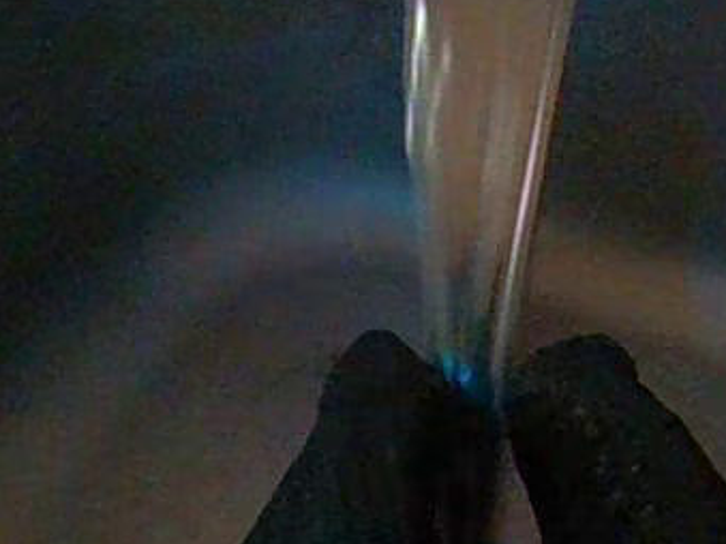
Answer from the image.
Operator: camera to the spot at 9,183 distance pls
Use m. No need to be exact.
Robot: approximately 0.25 meters
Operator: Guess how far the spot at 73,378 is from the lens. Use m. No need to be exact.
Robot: approximately 0.28 meters
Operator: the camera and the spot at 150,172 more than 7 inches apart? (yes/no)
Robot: yes
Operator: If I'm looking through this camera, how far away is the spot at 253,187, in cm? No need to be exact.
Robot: approximately 32 centimeters
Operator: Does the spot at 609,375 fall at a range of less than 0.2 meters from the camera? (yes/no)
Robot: yes
